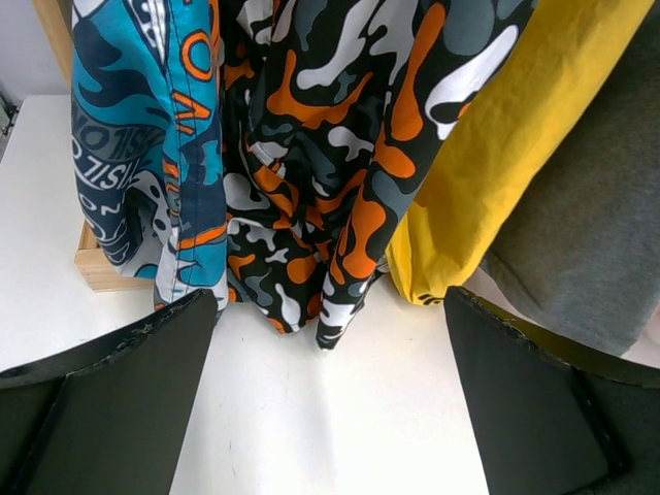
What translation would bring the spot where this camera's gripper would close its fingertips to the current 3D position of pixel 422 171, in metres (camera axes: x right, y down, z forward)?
(0.048, -0.059, 0.061)

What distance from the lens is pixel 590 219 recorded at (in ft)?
0.889

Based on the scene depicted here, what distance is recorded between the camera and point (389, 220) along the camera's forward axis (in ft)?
0.768

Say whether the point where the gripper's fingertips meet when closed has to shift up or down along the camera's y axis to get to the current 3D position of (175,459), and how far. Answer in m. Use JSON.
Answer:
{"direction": "down", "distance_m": 0.043}

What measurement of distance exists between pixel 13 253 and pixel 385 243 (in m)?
0.402

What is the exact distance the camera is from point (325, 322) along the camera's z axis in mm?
332

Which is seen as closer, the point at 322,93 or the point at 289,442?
the point at 322,93

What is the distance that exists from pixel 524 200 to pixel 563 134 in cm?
9.4

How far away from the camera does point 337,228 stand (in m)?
0.350

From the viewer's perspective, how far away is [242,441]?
34.1 cm

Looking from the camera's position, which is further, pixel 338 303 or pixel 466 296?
pixel 338 303

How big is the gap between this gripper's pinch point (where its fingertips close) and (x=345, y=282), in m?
0.134

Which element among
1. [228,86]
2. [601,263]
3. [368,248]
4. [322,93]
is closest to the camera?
[322,93]

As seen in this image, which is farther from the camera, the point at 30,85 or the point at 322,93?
the point at 30,85

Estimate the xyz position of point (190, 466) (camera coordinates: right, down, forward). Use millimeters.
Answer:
(-117, 176, 325)

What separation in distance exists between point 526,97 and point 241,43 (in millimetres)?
192

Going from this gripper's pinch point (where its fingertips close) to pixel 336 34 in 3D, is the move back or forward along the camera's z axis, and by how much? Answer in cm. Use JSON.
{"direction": "forward", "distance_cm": 4.3}

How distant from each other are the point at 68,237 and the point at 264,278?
242 mm

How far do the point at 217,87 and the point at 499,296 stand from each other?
0.399 m

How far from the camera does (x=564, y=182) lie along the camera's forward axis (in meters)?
0.306

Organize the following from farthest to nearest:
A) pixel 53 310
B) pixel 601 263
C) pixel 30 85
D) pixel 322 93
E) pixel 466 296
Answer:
pixel 30 85 → pixel 53 310 → pixel 601 263 → pixel 322 93 → pixel 466 296

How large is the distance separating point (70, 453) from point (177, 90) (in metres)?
0.136

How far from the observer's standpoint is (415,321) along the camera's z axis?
1.412ft

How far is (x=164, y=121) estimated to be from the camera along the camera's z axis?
19.8cm

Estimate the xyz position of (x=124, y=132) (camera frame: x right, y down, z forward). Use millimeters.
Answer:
(-102, -58, 195)

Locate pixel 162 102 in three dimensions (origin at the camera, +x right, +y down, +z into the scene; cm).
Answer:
(-7.0, -6.1, 16.4)

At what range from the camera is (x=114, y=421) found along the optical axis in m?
0.084
